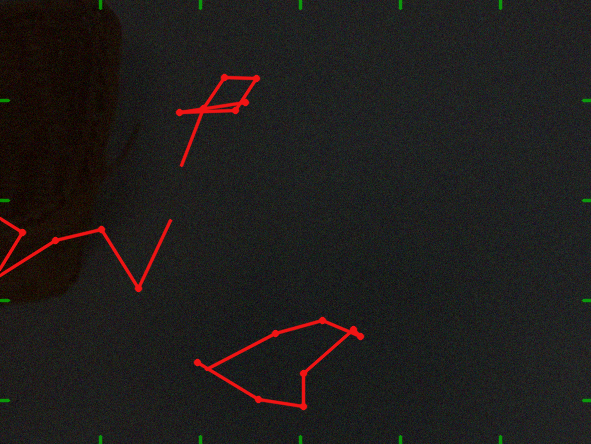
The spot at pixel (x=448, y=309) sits 42.0 cm from the camera.
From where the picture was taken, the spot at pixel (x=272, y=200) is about 49.3 cm away.
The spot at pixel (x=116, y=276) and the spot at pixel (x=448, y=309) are 20.6 cm apart.
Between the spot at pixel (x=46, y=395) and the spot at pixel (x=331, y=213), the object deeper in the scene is the spot at pixel (x=331, y=213).
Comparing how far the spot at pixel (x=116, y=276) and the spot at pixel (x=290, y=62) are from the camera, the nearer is the spot at pixel (x=116, y=276).
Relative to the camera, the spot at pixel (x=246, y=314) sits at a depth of 42.8 cm.
